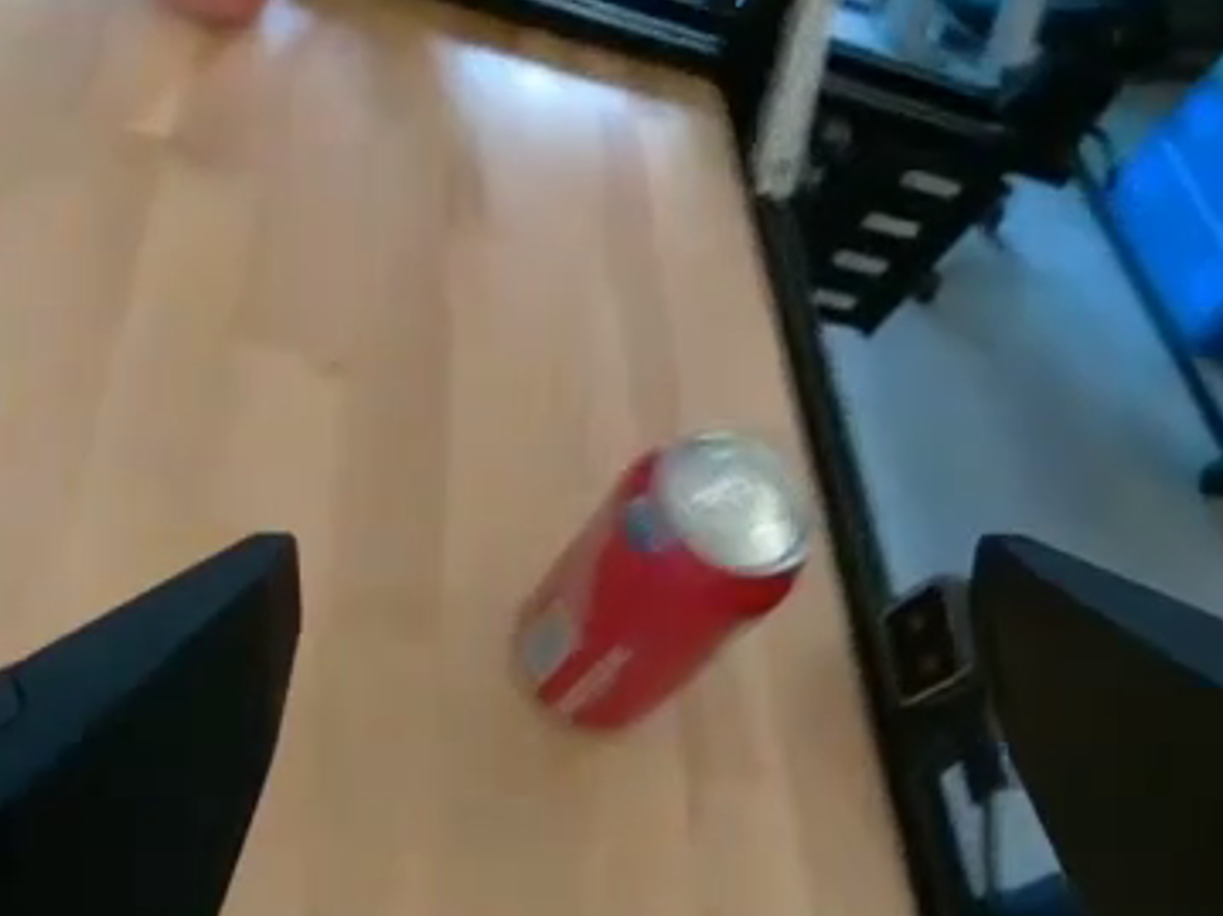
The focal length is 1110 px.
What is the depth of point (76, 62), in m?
0.54
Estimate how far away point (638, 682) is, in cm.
38.5
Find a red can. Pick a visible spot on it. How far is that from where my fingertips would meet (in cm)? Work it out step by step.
Where the fingertips would meet: at (629, 578), depth ≈ 11.0 cm
Red can: at (679, 563), depth ≈ 33.6 cm
Forward = object depth - fingertip depth = 33.6 - 11.0 = 22.6 cm
Right of the fingertips ≈ 3.6 cm
Down from the fingertips ≈ 3.5 cm
Straight-line distance = √(forward² + right² + down²) = √(22.6² + 3.6² + 3.5²) = 23.2 cm
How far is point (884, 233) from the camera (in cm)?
84.6
